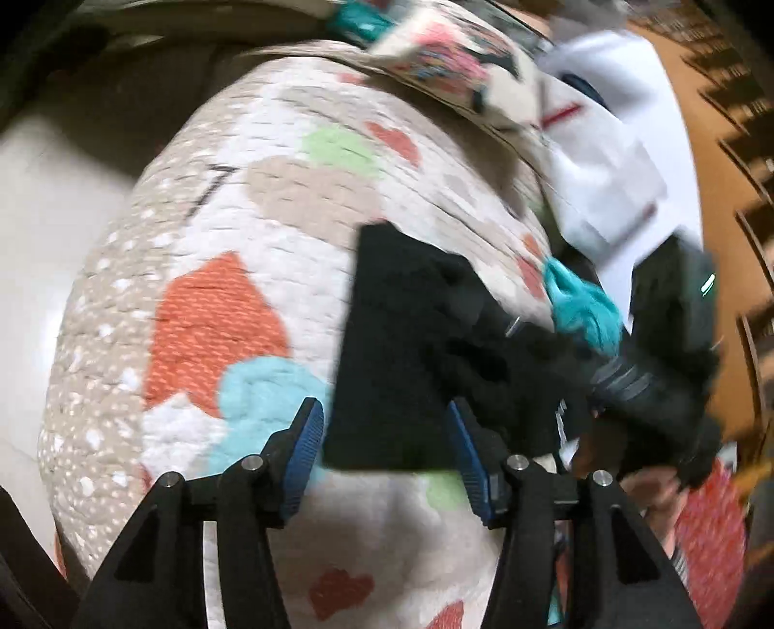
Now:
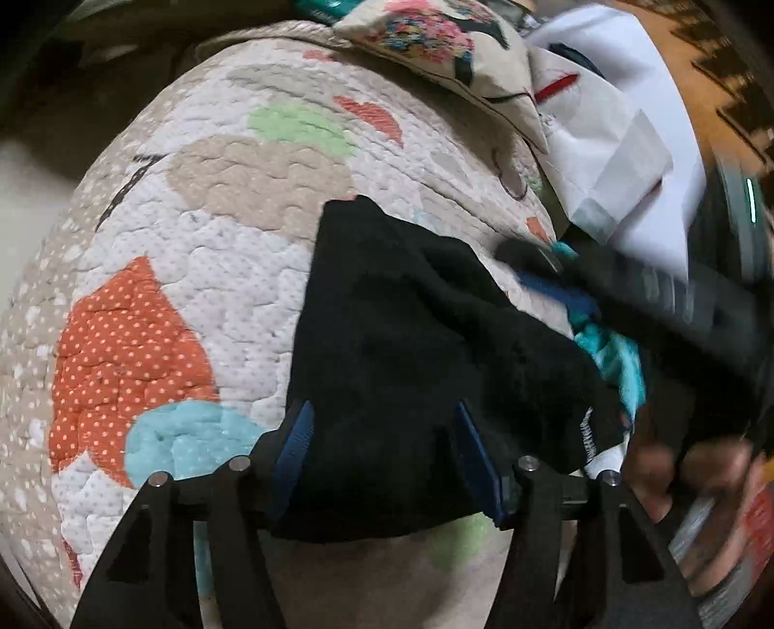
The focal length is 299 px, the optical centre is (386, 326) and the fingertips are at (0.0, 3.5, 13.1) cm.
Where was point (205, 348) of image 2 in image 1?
[282, 320]
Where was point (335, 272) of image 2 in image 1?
[371, 276]
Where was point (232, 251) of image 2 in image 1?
[298, 253]
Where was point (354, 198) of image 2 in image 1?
[384, 221]
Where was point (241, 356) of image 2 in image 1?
[307, 328]
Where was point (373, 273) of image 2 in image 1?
[398, 280]
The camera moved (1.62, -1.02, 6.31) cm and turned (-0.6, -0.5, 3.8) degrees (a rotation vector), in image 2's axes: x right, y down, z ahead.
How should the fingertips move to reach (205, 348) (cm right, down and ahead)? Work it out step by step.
In image 1: (282, 320)
Lens distortion: too large to triangulate
Depth: about 11.2 cm
Right of the camera: about -7.9 cm
Down from the camera: about 0.9 cm
From the fingertips = (right, down, depth) - fingertips = (-7.9, 0.9, 11.2) - (0.0, 3.5, 13.1) = (-7.9, -2.6, -1.9) cm
Would the fingertips close on that exact spot? no
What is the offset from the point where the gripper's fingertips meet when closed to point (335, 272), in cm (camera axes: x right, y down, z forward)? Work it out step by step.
In image 1: (371, 276)
Lens distortion: small
Corrected for the turn = (371, 276) rotated by (0.6, 0.5, -3.8) degrees = (370, 274)
Disparity in x = 370 - 335 = 35 px
Pixels from centre = 370 - 386 = -16 px
Depth = (focal length * move right - pixels from centre * move ahead) / disparity = (299 * 1.62 - (-16) * 6.31) / 35 = (484.38 - (-100.96)) / 35 = 585.34 / 35 = 16.7 cm
Right of the camera = (x - centre x) * depth / focal length = (335 - 386) * 16.7 / 299 = -2.8 cm
Down from the camera = (y - centre y) * depth / focal length = (272 - 326) * 16.7 / 299 = -3.0 cm
From the fingertips = (right, down, depth) - fingertips = (-2.8, -3.0, 16.7) - (0.0, 3.5, 13.1) = (-2.8, -6.5, 3.6) cm
Would the fingertips close on that exact spot? no
